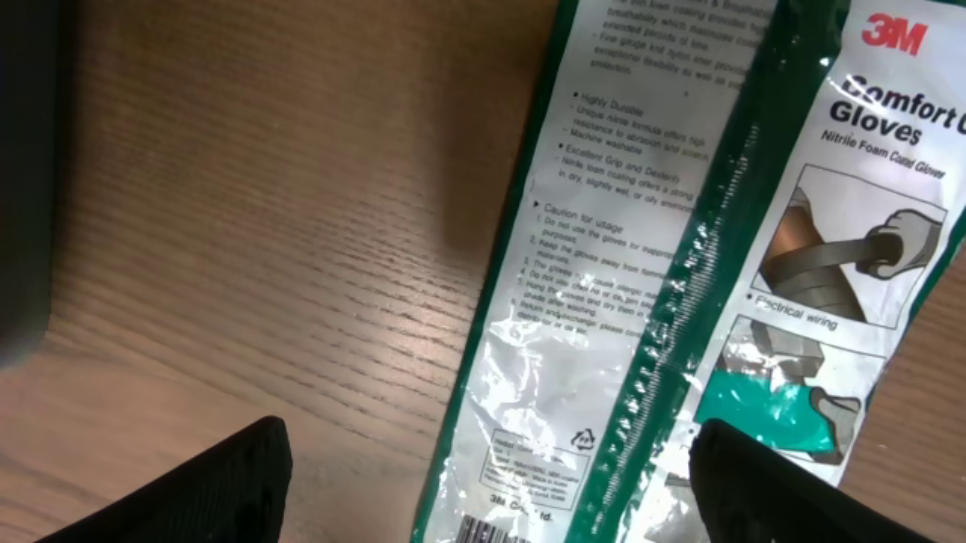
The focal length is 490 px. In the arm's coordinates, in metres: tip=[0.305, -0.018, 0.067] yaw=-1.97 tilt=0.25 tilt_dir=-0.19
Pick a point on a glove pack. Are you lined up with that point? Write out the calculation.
Glove pack: at (664, 272)
Going straight down, the gripper lands at: (495, 332)
Error right in the image ~ 0.051 m
Error up in the image ~ 0.023 m
Image right, in the arm's axes = (cos(yaw), sin(yaw)) = (cos(-1.97), sin(-1.97)) = (-0.389, -0.921)
Image up, in the arm's axes = (-sin(yaw), cos(yaw)) = (0.921, -0.389)
Move = error right * image right + error up * image up = 0.051 * (-0.389, -0.921) + 0.023 * (0.921, -0.389) = (0.001, -0.056) m
Target = tip + move = (0.305, -0.018) + (0.001, -0.056) = (0.306, -0.074) m
Distance to move = sqrt(0.001**2 + (-0.056)**2) = 0.056 m
Lined up (within 0.02 m)? 0.056 >= 0.02, so no
